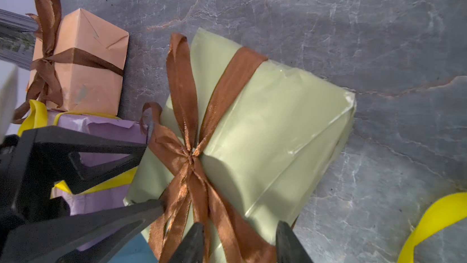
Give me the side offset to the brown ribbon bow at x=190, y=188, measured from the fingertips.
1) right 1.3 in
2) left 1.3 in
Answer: 2
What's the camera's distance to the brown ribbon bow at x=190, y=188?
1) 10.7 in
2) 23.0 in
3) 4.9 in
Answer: 3
